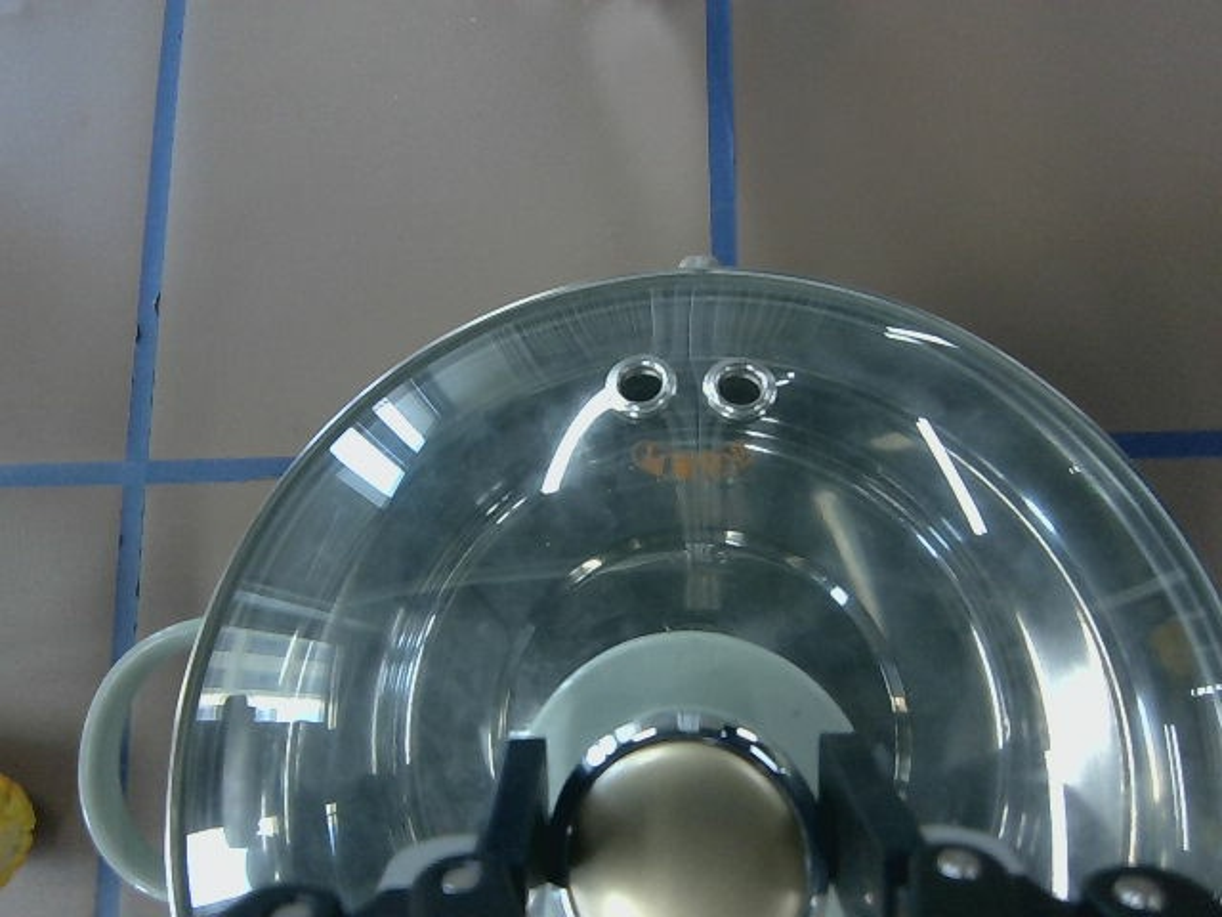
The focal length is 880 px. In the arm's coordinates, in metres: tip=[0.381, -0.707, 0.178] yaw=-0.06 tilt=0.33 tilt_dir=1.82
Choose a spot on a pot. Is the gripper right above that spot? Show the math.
Pot: at (770, 507)
Going straight down, the gripper lands at: (682, 784)
Offset right in the picture ≈ 0.022 m
Offset up in the picture ≈ 0.060 m
Picture right, in the arm's axes = (cos(yaw), sin(yaw)) = (cos(-0.06), sin(-0.06)) = (0.998, -0.060)
Picture up, in the arm's axes = (-sin(yaw), cos(yaw)) = (0.060, 0.998)
Move = offset right * picture right + offset up * picture up = 0.022 * (0.998, -0.060) + 0.060 * (0.060, 0.998) = (0.026, 0.059) m
Goal = tip + move = (0.381, -0.707) + (0.026, 0.059) = (0.407, -0.648) m
Length of the move = sqrt(0.026^2 + 0.059^2) = 0.064 m
Lined up (within 0.02 m)? 0.064 >= 0.02, so no
